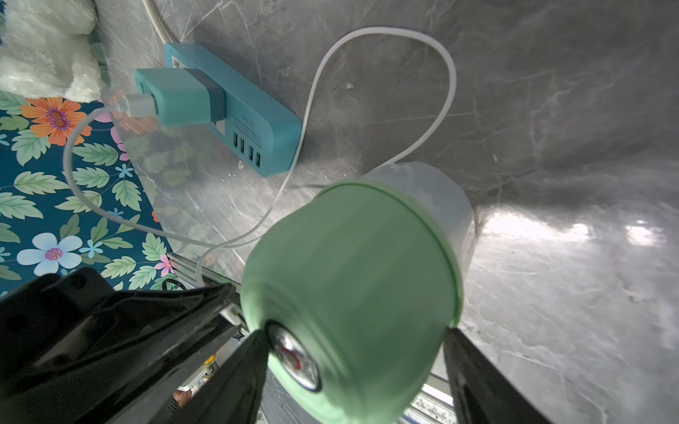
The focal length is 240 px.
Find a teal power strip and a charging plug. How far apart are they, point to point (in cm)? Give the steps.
Teal power strip: pixel (260, 128), depth ≈ 18.0 cm
Charging plug: pixel (189, 99), depth ≈ 17.9 cm
Gap in the image plane ≈ 5.7 cm
Depth gap = 18.0 - 17.9 = 0.1 cm
Straight-line distance = √(gap in the image plane² + depth gap²) = √(5.7² + 0.1²) = 5.7 cm
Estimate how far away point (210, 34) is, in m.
0.21
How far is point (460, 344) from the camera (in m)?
0.08
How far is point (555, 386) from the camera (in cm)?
14.6
